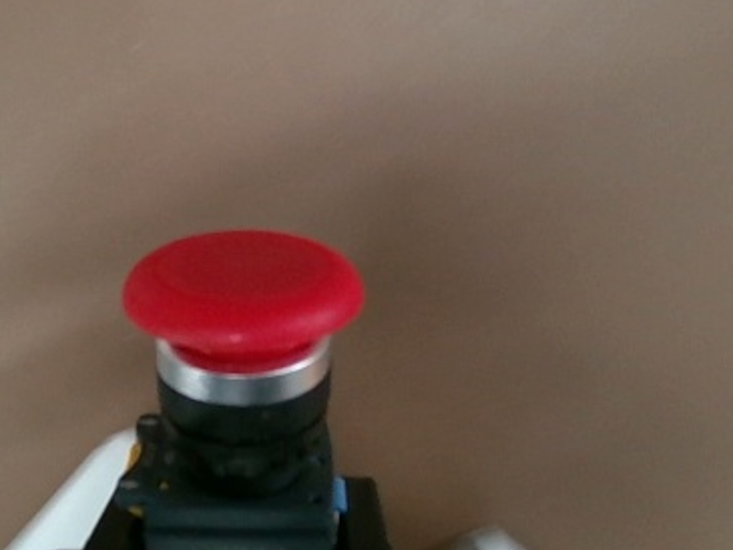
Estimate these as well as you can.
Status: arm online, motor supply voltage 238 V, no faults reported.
camera distance: the point at [205, 33] less than the button at pixel [239, 420]? Yes or no? no
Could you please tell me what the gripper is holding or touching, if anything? No gripper fingers can be clearly seen holding or touching anything.
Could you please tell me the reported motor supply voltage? 238 V
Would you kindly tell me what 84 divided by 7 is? 12
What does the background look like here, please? A plain, blurry brown surface
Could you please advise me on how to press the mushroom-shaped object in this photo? Push straight down on the center of its red cap with firm, steady pressure, and only if you mean to trigger it.
